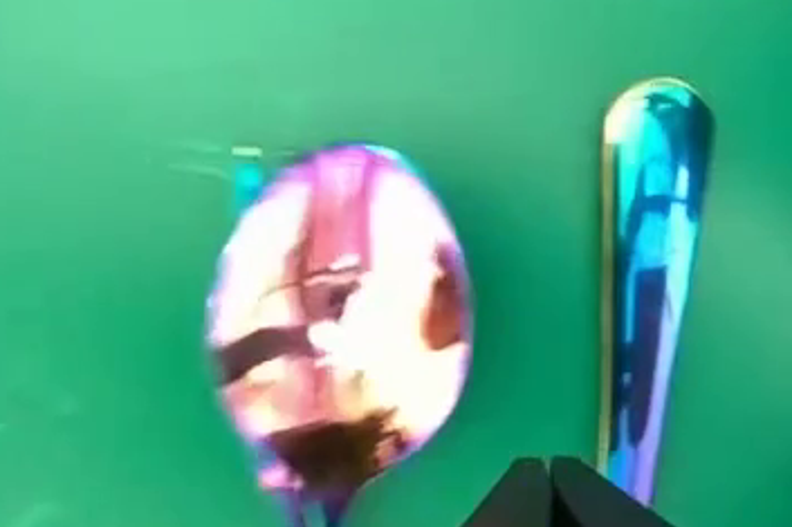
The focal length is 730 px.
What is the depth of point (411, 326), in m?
0.121
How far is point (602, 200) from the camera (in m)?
0.139
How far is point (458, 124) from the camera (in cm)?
13.4
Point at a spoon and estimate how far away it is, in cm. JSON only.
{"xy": [337, 341], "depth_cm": 12.1}
